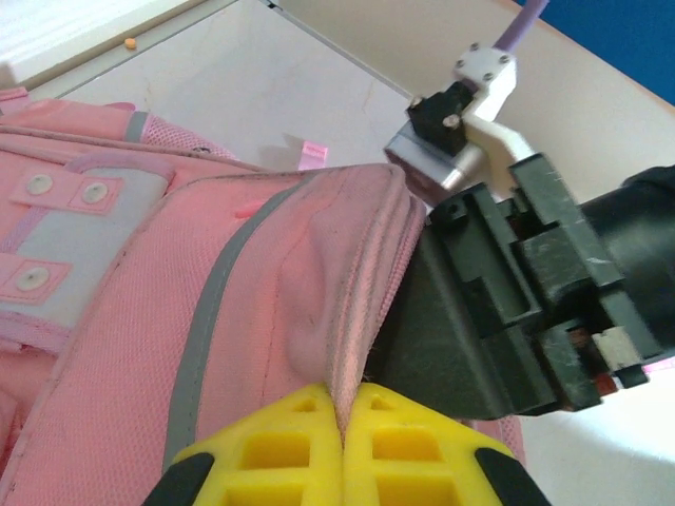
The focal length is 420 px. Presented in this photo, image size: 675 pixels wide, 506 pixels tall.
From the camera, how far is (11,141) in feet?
0.88

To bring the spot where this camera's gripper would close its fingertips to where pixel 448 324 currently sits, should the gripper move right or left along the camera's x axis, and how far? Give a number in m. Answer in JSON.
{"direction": "right", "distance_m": 0.028}

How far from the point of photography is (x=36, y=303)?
0.20m

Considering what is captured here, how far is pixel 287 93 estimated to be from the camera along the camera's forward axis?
47.6 cm

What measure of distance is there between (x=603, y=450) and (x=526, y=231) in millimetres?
364

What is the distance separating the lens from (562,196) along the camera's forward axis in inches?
4.38

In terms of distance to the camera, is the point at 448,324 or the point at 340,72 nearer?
the point at 448,324

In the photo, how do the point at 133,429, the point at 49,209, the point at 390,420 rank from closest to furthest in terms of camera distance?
1. the point at 390,420
2. the point at 133,429
3. the point at 49,209

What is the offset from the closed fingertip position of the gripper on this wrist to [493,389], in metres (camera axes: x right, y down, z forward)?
(0.038, 0.000, 0.011)

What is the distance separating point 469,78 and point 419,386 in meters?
0.13

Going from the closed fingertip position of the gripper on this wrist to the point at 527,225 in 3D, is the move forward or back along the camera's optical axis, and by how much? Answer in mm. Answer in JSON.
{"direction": "forward", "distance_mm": 25}

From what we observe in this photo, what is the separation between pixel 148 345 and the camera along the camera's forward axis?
169 millimetres

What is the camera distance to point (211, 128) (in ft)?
1.38

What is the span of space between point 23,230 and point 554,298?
267 mm

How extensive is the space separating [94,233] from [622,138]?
1.873 feet

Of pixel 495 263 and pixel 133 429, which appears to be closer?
pixel 495 263

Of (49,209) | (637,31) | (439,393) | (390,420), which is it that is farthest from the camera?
(637,31)

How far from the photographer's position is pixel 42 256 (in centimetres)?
22.3

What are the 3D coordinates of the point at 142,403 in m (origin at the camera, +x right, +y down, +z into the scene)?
(-0.075, 0.058, 0.158)

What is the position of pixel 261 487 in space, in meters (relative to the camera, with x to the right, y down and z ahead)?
(-0.011, 0.034, 0.059)

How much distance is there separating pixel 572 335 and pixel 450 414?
4.2 centimetres

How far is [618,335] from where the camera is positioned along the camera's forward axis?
103 mm

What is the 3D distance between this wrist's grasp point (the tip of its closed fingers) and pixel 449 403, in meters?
0.03

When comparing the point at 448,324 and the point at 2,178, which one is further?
the point at 2,178

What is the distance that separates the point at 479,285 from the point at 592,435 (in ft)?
1.19

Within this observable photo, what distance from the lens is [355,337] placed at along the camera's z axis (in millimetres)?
90

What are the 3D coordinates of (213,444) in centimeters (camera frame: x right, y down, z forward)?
(-2.0, 3.1, 6.6)
